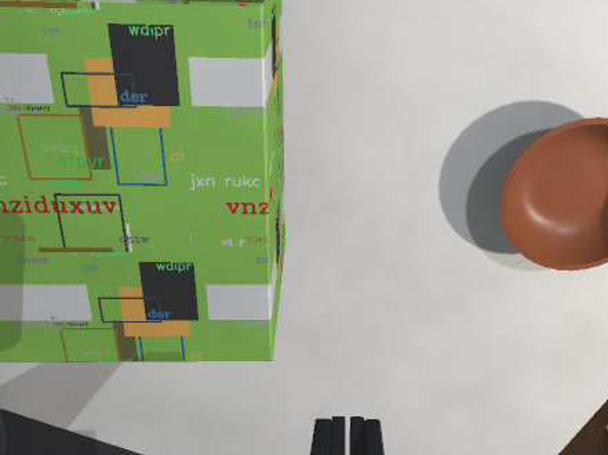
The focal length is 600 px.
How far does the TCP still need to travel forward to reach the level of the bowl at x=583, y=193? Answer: I'd say 19.4 cm.
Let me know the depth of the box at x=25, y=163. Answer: It's about 19.0 cm away.
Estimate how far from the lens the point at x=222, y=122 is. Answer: About 18.7 cm.
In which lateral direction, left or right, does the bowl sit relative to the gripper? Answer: Right, that's it.
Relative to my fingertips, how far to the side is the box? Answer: 10.2 cm to the left, more or less.
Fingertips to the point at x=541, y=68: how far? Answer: About 21.4 cm.
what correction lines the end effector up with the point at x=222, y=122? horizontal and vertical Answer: Approximately 4.0 cm to the left and 3.6 cm up.
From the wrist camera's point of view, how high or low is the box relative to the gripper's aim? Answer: That's 2.4 cm up, gripper frame.
